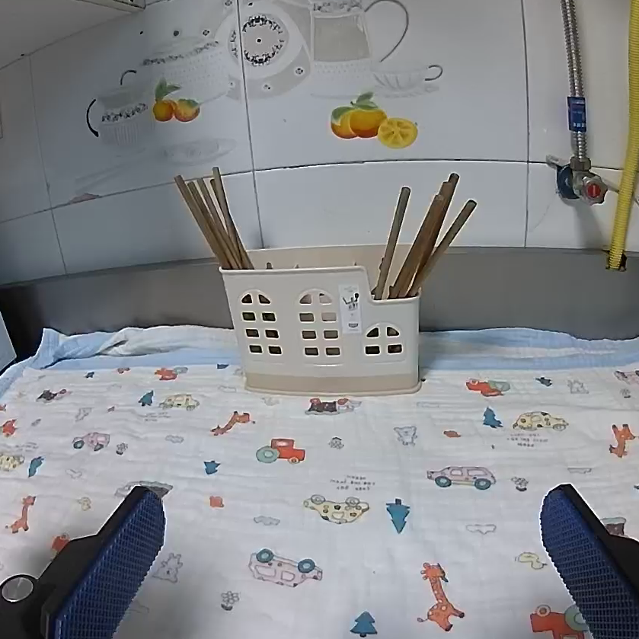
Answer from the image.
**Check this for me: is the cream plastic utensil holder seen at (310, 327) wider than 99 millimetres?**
yes

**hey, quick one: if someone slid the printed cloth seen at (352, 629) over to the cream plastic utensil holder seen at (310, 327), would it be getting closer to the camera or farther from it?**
farther

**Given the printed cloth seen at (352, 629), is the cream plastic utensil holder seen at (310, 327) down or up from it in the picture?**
up

